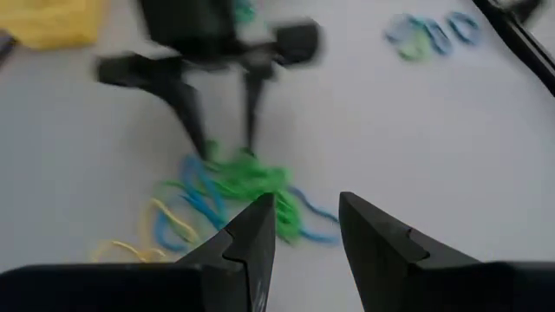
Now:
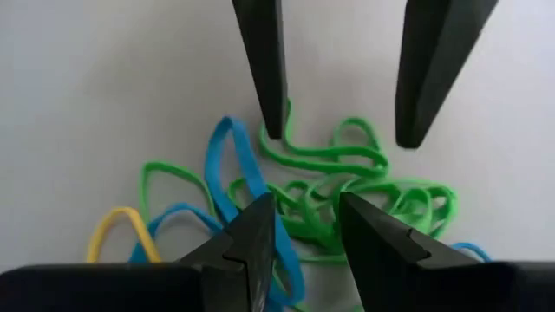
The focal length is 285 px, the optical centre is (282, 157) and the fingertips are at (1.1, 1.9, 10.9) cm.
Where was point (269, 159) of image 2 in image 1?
[209, 170]
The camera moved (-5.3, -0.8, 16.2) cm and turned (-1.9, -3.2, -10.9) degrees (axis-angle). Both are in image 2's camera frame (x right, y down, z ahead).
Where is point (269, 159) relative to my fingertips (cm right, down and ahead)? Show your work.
Match in image 1: (209, 170)
Lens distortion: small
Without the rotation = (209, 170) rotated by (1.9, 3.2, 10.9) degrees = (225, 148)
Shift in x = 225 − 269 = -44 px
Pixels from centre = 225 − 282 = -57 px
Depth = (focal length × move right − pixels from centre × move ahead) / shift = (285 × (-5.3) − (-57) × 16.2) / (-44) = (-1510.5 − (-923.4)) / (-44) = -587.1 / (-44) = 13.3 cm
Right of the camera = (x − centre x) × depth / focal length = (269 − 282) × 13.3 / 285 = -0.6 cm
Down from the camera = (y − centre y) × depth / focal length = (159 − 157) × 13.3 / 285 = 0.1 cm
From the fingertips = (right, down, depth) − fingertips = (-0.6, 0.1, 13.3) − (1.1, 1.9, 10.9) = (-1.7, -1.8, 2.4) cm
If I closed now, would that point be between the fingertips? no
